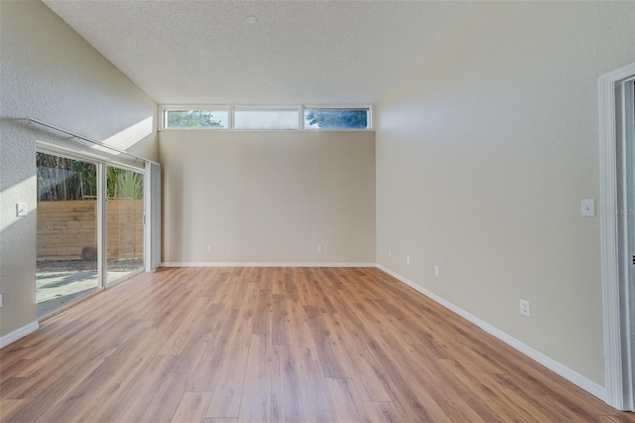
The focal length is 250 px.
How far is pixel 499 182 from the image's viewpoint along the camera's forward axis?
2258mm

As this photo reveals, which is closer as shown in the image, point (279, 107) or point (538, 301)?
point (538, 301)

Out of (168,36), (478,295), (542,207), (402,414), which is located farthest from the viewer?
(168,36)

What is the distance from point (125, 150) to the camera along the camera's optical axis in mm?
3977

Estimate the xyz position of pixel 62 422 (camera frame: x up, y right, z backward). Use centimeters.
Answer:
(-112, -136, -136)

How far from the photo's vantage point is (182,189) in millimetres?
5094

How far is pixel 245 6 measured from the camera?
2.57 m

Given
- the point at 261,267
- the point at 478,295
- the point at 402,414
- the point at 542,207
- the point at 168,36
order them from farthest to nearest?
the point at 261,267 → the point at 168,36 → the point at 478,295 → the point at 542,207 → the point at 402,414

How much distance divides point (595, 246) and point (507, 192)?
2.36ft

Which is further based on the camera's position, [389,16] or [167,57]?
[167,57]

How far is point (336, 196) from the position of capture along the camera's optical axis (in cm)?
520

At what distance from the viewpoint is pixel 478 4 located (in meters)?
2.48

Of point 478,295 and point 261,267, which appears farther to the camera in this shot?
point 261,267

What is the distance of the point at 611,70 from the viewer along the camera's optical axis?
4.92ft

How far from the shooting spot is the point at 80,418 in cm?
138

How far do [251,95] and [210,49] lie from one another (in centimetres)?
139

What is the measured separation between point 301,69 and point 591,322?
402cm

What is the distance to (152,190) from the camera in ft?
15.7

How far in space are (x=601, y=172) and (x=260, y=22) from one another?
3.22m

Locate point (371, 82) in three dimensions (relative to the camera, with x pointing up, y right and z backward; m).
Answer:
(2.12, 0.89, -4.21)

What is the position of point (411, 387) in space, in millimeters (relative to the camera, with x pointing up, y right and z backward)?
(-1127, 600, -1629)

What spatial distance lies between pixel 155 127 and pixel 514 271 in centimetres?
594

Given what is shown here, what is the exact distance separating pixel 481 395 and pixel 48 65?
467cm
